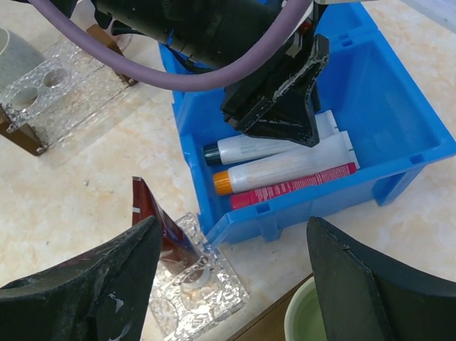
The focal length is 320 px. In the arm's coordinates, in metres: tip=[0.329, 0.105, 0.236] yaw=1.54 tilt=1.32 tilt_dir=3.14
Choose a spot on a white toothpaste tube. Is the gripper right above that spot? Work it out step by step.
White toothpaste tube: at (301, 162)
Spot straight below the gripper: (262, 286)
Gap right in the image ~ 0.051 m
Gap up in the image ~ 0.133 m
Image right, in the arm's axes = (cos(yaw), sin(yaw)) = (cos(1.54), sin(1.54)) = (0.031, 1.000)
Image up, in the arm's axes = (-sin(yaw), cos(yaw)) = (-1.000, 0.031)
Move = gap right * image right + gap up * image up = 0.051 * (0.031, 1.000) + 0.133 * (-1.000, 0.031) = (-0.131, 0.055) m
New position = tip + move = (0.329, 0.105) + (-0.131, 0.055) = (0.198, 0.160) m
Distance to move = sqrt((-0.131)**2 + 0.055**2) = 0.142 m
Lined up (within 0.02 m)? 0.142 >= 0.02, so no
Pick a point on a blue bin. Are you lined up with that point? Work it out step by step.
Blue bin: at (401, 139)
Spot straight below the gripper: (262, 286)
Gap right in the image ~ 0.149 m
Gap up in the image ~ 0.131 m
Image right, in the arm's axes = (cos(yaw), sin(yaw)) = (cos(1.54), sin(1.54)) = (0.031, 1.000)
Image up, in the arm's axes = (-sin(yaw), cos(yaw)) = (-1.000, 0.031)
Move = gap right * image right + gap up * image up = 0.149 * (0.031, 1.000) + 0.131 * (-1.000, 0.031) = (-0.126, 0.153) m
New position = tip + move = (0.329, 0.105) + (-0.126, 0.153) = (0.203, 0.258) m
Distance to move = sqrt((-0.126)**2 + 0.153**2) = 0.198 m
Lined up (within 0.02 m)? 0.198 >= 0.02, so no
